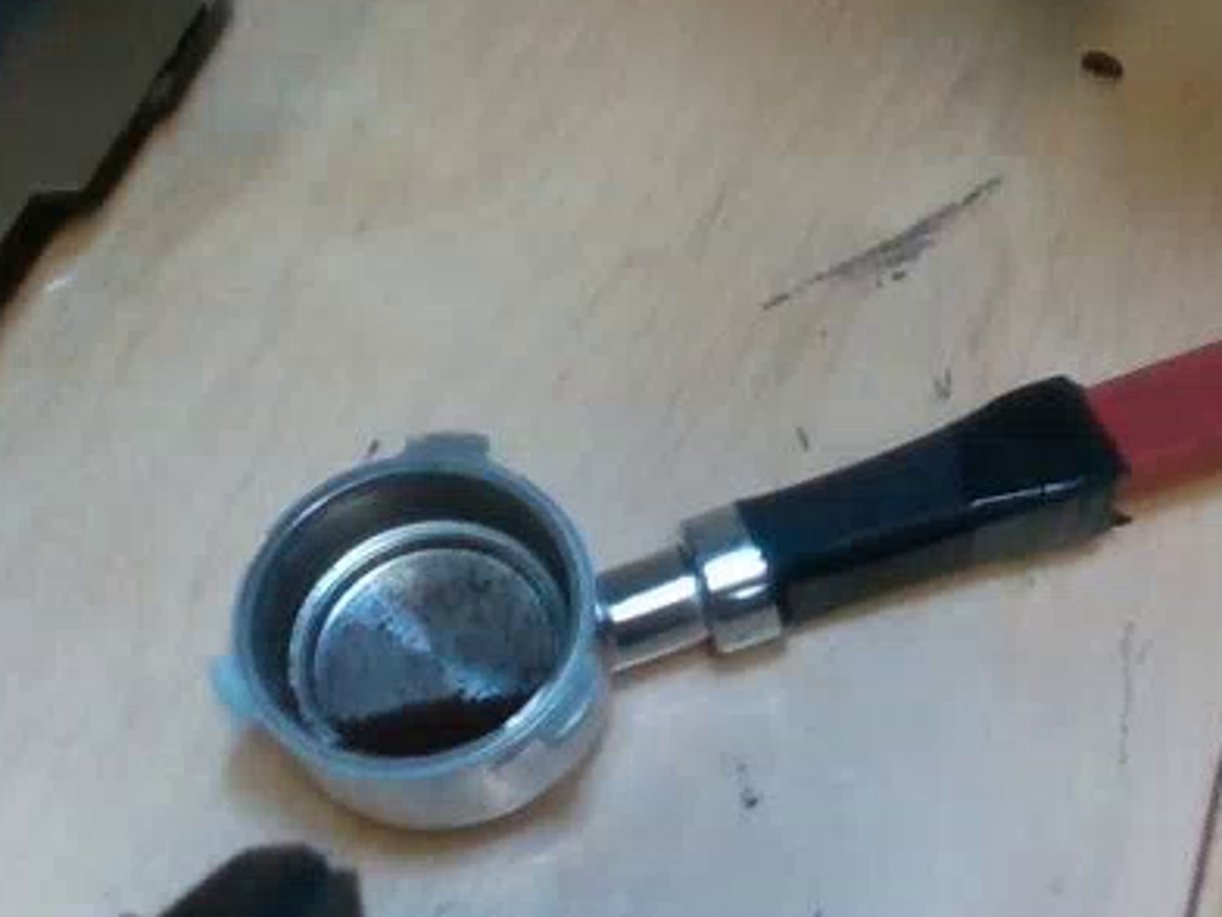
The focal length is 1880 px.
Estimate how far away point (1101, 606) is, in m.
0.37
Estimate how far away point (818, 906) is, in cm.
33.4
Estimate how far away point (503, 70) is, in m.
0.43
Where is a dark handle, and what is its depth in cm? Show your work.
Pixel: (1008, 481)
Edge pixels: (770, 579), (1107, 442)
Apparent size = sqrt((1107 - 770)^2 + (579 - 442)^2) = 364 px
Actual size: about 7.0 cm
Distance = focal length * actual size / apparent size = 1880 * 7.0 / 364 = 36.2 cm
